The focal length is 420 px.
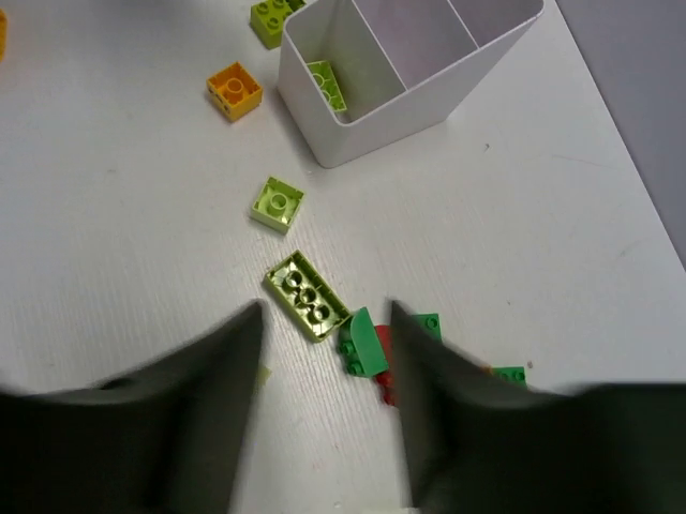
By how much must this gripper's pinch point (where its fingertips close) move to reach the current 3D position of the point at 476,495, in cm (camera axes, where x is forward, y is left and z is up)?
(-9.2, -2.5, -1.6)

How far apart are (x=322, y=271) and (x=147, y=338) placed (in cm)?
13.8

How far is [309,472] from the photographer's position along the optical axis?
0.302m

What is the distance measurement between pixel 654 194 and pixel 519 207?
16.6 cm

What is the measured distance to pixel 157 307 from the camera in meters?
0.303

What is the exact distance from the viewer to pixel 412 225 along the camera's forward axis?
367 mm

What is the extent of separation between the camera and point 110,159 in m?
0.320

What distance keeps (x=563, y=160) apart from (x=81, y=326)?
453 millimetres

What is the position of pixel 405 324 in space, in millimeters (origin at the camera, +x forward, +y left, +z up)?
(118, -17, -17)

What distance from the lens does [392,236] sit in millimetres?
361

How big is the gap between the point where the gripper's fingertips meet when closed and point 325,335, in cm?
16.3

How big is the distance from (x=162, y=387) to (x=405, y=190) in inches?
12.79

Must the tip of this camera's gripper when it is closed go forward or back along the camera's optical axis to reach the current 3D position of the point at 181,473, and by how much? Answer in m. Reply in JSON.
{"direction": "back", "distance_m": 0.078}

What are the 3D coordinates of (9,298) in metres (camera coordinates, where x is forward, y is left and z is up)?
(0.282, 0.228, -0.024)

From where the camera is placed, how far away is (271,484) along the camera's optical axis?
29.4 cm

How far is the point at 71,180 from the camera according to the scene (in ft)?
1.014

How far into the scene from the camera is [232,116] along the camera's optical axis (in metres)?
0.339

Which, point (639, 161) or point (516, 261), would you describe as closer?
point (516, 261)

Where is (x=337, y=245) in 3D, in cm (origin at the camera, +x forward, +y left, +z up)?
(34.7, 0.5, 1.5)

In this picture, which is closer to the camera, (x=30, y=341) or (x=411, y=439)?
(x=411, y=439)

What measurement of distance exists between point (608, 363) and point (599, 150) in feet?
0.724

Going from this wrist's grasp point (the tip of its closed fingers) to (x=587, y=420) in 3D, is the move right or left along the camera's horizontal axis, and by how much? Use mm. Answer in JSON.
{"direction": "right", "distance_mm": 26}

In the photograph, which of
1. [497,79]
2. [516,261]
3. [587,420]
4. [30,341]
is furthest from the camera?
[497,79]

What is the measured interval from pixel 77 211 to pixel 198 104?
0.127m

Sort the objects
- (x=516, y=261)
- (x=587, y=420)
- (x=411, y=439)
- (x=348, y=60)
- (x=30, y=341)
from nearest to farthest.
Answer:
(x=587, y=420) → (x=411, y=439) → (x=30, y=341) → (x=348, y=60) → (x=516, y=261)

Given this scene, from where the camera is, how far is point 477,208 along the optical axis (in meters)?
0.387
